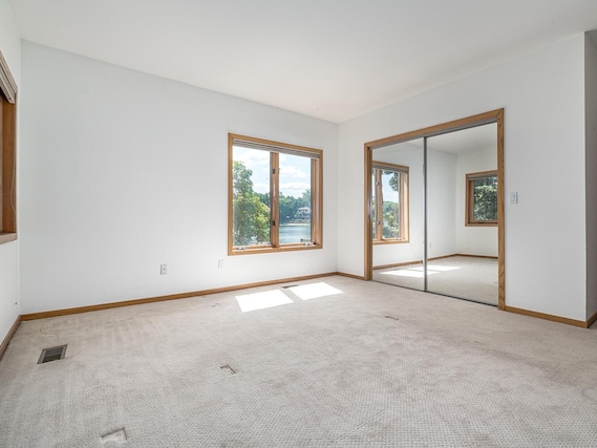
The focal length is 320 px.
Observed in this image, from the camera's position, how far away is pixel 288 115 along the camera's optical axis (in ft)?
16.3

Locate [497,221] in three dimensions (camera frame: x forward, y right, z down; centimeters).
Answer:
(348, 220, -2)

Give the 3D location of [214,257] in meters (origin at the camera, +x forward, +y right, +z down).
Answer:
(4.28, -1.09, 0.44)

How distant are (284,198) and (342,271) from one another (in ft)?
5.34

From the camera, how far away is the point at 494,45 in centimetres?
304

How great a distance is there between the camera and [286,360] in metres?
2.24

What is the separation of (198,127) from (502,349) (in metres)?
3.95

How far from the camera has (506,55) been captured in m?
3.22

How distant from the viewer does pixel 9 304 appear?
2750mm

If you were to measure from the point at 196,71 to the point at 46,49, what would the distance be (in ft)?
4.56

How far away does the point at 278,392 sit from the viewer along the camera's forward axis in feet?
5.96

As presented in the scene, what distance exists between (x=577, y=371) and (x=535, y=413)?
727mm

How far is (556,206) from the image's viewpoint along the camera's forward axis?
2.99 meters

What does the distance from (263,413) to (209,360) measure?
2.55 ft

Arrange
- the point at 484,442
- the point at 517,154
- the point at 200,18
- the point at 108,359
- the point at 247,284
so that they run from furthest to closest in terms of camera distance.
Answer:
the point at 247,284
the point at 517,154
the point at 200,18
the point at 108,359
the point at 484,442

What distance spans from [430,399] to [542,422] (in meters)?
0.50

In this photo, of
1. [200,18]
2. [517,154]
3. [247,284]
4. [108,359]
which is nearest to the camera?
[108,359]

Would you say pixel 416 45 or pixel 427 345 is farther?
pixel 416 45

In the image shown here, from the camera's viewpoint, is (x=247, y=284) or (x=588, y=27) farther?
(x=247, y=284)

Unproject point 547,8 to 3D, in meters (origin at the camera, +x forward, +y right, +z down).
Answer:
(2.50, 1.98, -1.71)

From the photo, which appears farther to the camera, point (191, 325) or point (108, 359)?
point (191, 325)

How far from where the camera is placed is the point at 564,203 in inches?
116

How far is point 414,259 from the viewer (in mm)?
4895
